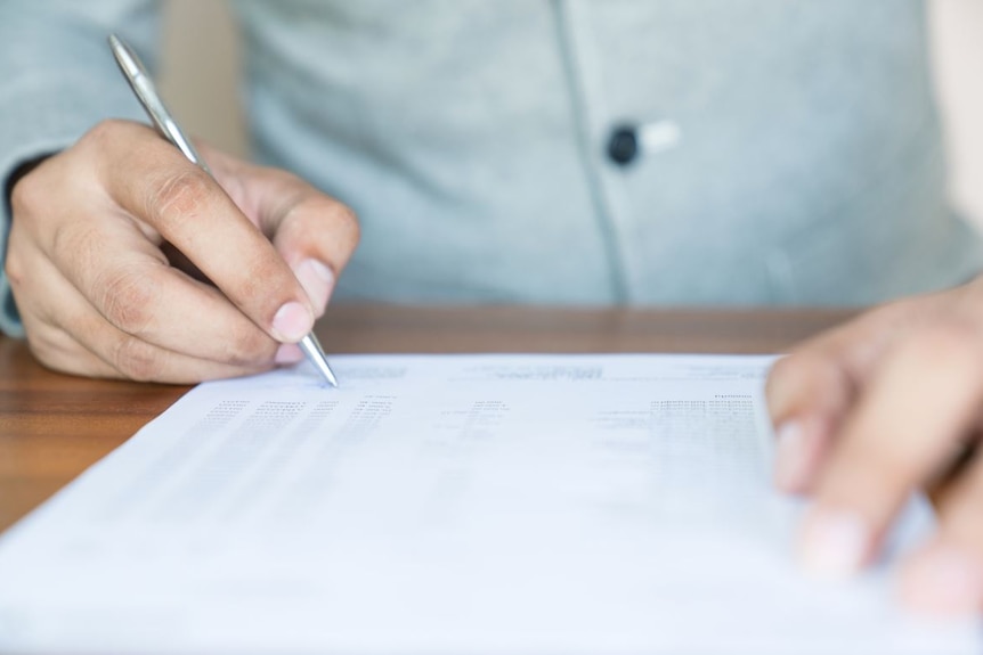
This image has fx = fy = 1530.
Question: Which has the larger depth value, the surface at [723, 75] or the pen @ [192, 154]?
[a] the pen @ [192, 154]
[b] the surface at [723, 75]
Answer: b

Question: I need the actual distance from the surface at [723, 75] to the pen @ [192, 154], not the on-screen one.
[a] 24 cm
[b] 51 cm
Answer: a

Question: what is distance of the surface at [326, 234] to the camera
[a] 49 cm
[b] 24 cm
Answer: a

